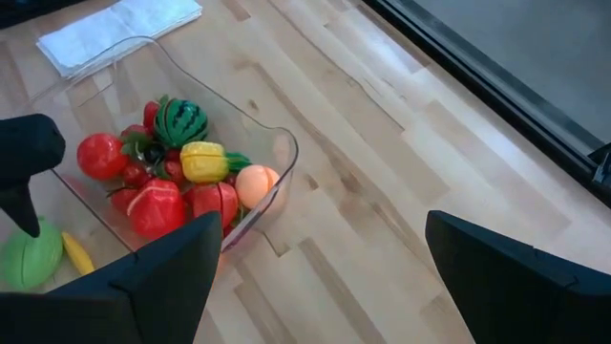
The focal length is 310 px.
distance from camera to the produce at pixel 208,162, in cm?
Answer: It's 34.5 cm away.
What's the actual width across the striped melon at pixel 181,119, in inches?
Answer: About 2.3 in, judging by the image.
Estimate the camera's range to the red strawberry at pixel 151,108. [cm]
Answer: I'd say 37.2 cm.
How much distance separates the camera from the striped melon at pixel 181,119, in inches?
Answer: Somewhere near 14.0 in.
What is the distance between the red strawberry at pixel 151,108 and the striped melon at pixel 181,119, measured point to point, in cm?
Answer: Roughly 4.9 cm in a straight line.
